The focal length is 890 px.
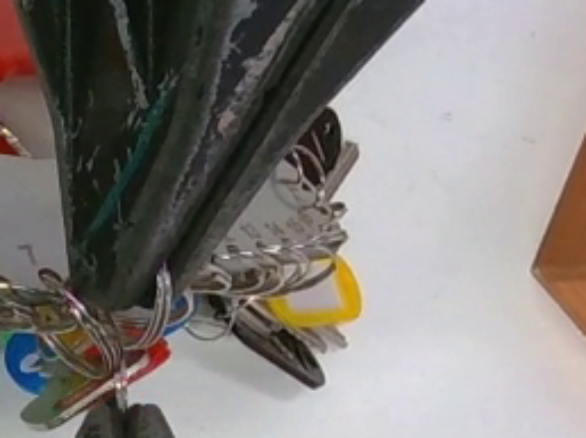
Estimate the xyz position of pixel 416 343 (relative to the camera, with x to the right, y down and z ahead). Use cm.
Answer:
(3.9, 4.0, 29.1)

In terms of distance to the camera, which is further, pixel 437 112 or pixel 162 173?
pixel 437 112

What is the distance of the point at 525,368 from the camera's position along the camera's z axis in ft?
1.07

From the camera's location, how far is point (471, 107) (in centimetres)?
31.7

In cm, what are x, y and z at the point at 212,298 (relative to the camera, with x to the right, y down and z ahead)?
(-1.9, 1.9, 20.7)

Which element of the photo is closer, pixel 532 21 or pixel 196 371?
pixel 196 371

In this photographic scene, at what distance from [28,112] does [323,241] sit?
0.233 ft

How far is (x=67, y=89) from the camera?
12.2 cm

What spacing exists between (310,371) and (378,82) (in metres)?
0.10

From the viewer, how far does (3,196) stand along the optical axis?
0.16 metres

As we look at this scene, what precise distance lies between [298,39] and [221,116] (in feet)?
0.04

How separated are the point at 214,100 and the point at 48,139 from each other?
3.76 inches

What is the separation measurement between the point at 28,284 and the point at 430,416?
179mm

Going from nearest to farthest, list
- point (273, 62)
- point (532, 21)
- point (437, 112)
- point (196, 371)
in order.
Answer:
point (273, 62)
point (196, 371)
point (437, 112)
point (532, 21)

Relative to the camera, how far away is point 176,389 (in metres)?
0.23

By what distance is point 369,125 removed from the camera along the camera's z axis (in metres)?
0.28

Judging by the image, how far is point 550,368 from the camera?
1.108ft

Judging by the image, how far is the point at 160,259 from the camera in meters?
0.12

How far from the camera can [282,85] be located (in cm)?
11.1

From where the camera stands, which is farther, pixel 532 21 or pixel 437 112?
pixel 532 21

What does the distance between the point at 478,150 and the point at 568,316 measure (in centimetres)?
7.6

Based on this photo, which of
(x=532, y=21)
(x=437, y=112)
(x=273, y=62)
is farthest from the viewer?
(x=532, y=21)

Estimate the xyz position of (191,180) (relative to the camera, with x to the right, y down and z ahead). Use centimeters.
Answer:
(-1.3, -0.5, 11.2)
